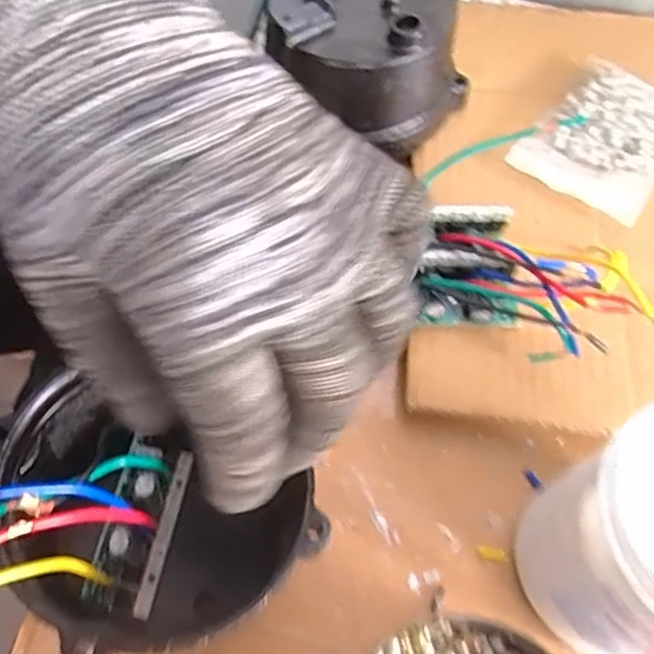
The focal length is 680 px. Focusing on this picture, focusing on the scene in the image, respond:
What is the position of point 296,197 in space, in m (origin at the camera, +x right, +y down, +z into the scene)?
(-0.009, -0.032, 0.174)

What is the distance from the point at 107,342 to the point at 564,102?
38.9 cm

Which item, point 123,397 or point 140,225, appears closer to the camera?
point 140,225

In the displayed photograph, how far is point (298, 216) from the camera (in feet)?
0.56

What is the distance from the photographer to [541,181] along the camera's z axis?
0.44 metres

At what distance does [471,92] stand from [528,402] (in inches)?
8.96

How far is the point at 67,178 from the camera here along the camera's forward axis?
161 millimetres

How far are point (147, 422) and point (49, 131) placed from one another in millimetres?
92

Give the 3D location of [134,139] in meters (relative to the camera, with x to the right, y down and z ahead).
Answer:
(-0.047, -0.045, 0.163)

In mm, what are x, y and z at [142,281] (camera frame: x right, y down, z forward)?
(-45, -11, 160)

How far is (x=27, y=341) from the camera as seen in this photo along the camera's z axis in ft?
1.52

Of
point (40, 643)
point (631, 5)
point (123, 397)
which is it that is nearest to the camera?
point (123, 397)

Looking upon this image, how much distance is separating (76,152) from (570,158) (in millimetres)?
368

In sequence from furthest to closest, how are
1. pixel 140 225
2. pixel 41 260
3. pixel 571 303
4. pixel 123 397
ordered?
1. pixel 571 303
2. pixel 123 397
3. pixel 41 260
4. pixel 140 225

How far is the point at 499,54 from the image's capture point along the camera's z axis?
49.7 centimetres

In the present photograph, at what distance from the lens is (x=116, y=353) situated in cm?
19.7

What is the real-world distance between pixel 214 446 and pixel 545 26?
0.46 m

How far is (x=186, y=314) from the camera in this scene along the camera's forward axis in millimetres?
159

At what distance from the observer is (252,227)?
16.4 cm

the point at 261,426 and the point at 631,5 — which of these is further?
the point at 631,5

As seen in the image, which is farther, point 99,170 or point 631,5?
point 631,5

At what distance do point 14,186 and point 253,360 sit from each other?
78mm

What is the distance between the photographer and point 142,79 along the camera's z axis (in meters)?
0.17
